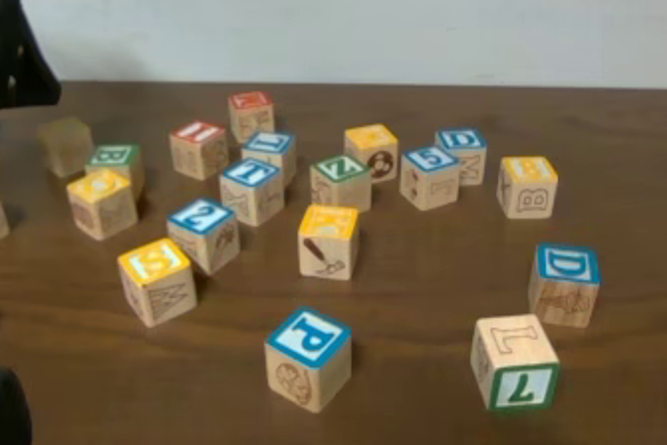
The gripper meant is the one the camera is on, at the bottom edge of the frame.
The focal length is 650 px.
<question>Camera distance of the blue-faced cube @ [308, 344]? A rough figure will do.</question>
<answer>29 centimeters</answer>
<question>How far do I need to slide sideways to line up with the blue-faced cube @ [308, 344]? A rough figure will do.</question>
<answer>left by 2 centimeters</answer>
